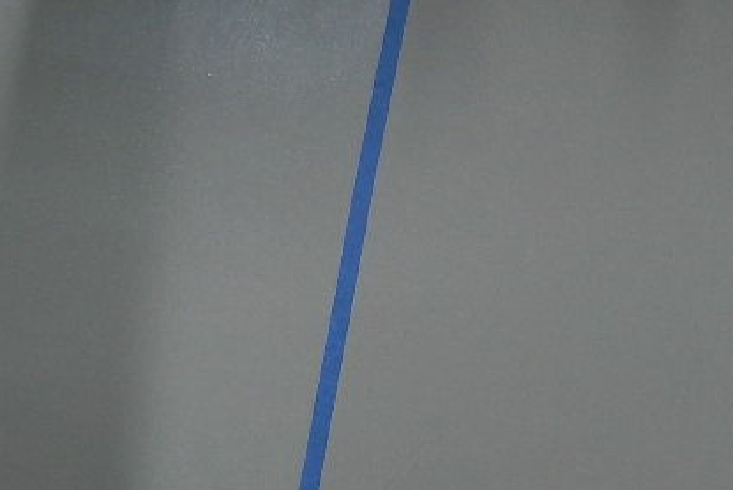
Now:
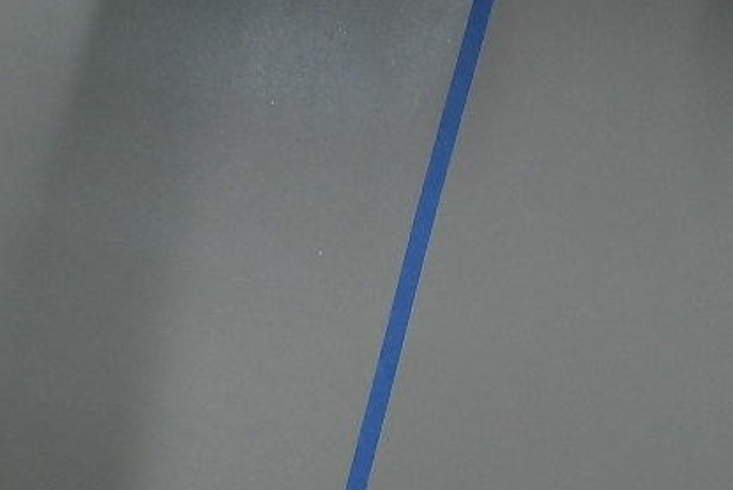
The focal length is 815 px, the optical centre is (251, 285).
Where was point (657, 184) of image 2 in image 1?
[591, 124]
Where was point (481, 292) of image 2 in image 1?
[426, 243]
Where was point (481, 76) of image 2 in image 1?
[411, 33]
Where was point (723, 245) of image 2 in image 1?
[659, 178]
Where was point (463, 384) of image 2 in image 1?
[415, 332]
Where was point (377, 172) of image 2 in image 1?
[317, 134]
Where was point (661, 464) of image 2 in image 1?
[612, 394]
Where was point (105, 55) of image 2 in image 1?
[45, 43]
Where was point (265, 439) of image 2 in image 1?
[229, 399]
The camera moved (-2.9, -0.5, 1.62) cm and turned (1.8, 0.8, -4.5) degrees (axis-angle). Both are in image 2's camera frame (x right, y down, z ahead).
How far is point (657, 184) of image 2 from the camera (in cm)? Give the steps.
Match in image 1: (591, 124)
Lens distortion: small
With the camera's turn undone = (591, 124) rotated by (-1.8, -0.8, 4.5) degrees = (586, 178)
Parallax in x = 586 - 657 = -71 px
Pixels from centre = 586 - 251 = 335 px
Depth = (focal length · move right - pixels from centre · move ahead) / parallax = (815 · (-2.9) - 335 · 1.62) / (-71) = (-2363.5 - 542.7) / (-71) = -2906.2 / (-71) = 40.9 cm
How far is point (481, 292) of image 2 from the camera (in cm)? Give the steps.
Match in image 1: (426, 243)
Lens distortion: small
With the camera's turn undone = (426, 243) rotated by (-1.8, -0.8, 4.5) degrees = (416, 282)
Parallax in x = 416 - 481 = -65 px
Pixels from centre = 416 - 251 = 165 px
Depth = (focal length · move right - pixels from centre · move ahead) / parallax = (815 · (-2.9) - 165 · 1.62) / (-65) = (-2363.5 - 267.3) / (-65) = -2630.8 / (-65) = 40.5 cm
